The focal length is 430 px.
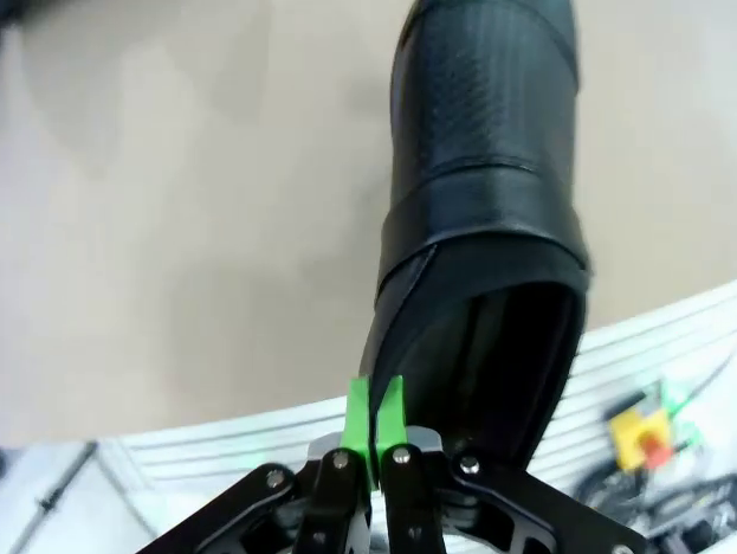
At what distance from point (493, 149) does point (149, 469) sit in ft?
2.12

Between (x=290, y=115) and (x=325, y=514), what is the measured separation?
9.53 inches

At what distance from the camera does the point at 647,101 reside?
0.26 m

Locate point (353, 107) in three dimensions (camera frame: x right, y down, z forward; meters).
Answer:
(-0.010, -0.110, 0.264)

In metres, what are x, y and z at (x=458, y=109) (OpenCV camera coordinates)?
(0.029, -0.054, 0.129)

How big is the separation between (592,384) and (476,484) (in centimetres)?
47.7

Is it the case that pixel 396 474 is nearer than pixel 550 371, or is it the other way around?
pixel 396 474

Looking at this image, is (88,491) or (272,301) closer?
(272,301)

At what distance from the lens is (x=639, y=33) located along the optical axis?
241 millimetres

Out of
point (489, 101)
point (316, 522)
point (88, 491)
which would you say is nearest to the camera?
point (316, 522)

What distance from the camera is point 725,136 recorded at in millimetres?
263

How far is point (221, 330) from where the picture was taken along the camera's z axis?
317 millimetres

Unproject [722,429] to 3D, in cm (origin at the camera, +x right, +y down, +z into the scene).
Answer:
(48.6, 20.5, 41.8)

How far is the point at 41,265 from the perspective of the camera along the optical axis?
0.30m

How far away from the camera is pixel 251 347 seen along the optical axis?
321 mm

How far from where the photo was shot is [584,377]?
488mm

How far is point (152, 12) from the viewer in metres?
0.24

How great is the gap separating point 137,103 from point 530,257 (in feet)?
0.92

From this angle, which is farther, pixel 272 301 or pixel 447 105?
pixel 272 301

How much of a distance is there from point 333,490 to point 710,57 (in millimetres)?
405

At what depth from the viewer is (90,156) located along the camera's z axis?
10.62 inches

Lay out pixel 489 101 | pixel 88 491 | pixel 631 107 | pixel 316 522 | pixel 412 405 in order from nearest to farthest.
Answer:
pixel 316 522 → pixel 489 101 → pixel 412 405 → pixel 631 107 → pixel 88 491

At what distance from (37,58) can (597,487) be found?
82.7 cm
